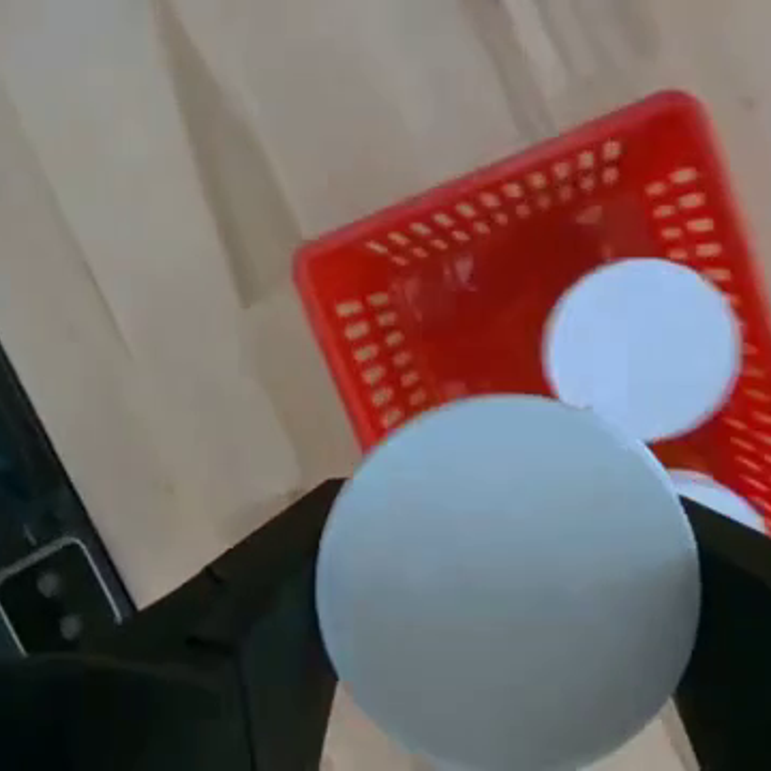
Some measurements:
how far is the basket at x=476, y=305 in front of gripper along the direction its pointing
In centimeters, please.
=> Approx. 13.8 centimeters.
